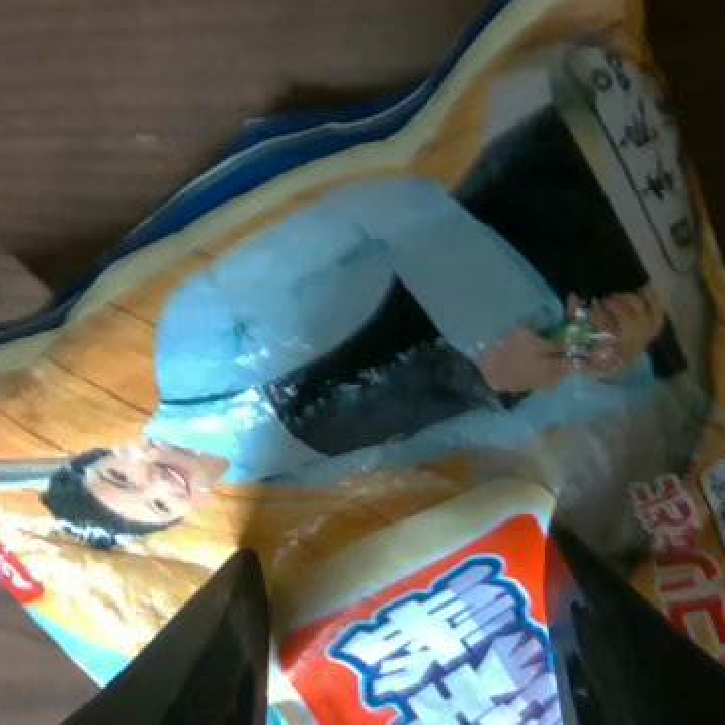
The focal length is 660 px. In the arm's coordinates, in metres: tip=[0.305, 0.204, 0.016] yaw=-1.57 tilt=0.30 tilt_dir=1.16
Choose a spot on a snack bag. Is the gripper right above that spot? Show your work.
Snack bag: pixel (416, 347)
Spot straight below the gripper: (387, 598)
Offset right in the image ≈ 0.004 m
Offset up in the image ≈ 0.039 m
Image right, in the arm's axes = (cos(yaw), sin(yaw)) = (cos(-1.57), sin(-1.57)) = (0.001, -1.000)
Image up, in the arm's axes = (-sin(yaw), cos(yaw)) = (1.000, 0.001)
Move = offset right · image right + offset up · image up = 0.004 · (0.001, -1.000) + 0.039 · (1.000, 0.001) = (0.039, -0.004) m
Goal = tip + move = (0.305, 0.204) + (0.039, -0.004) = (0.344, 0.200) m
Distance to move = √(0.039² + (-0.004)²) = 0.039 m
Lined up (within 0.02 m)? 0.039 ≥ 0.02, so no
